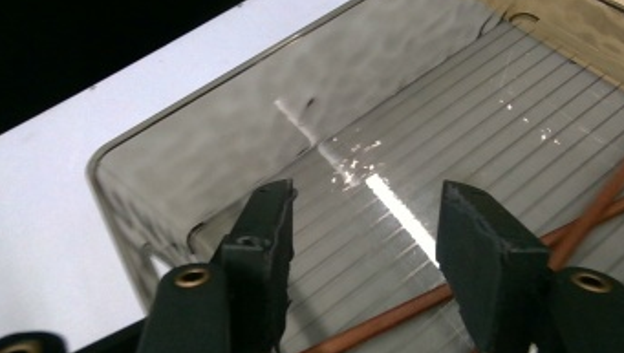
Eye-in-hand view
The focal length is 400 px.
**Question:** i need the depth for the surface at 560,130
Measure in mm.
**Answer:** approx. 206 millimeters

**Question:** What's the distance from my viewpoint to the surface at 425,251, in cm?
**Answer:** approx. 18.7 centimeters

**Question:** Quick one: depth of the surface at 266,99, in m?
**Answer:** approx. 0.186 meters

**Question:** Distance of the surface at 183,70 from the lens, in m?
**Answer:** approx. 0.287 meters

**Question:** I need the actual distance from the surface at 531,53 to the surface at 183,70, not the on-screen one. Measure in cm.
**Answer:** approx. 22.9 centimeters

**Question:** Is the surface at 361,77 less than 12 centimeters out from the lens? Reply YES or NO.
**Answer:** NO

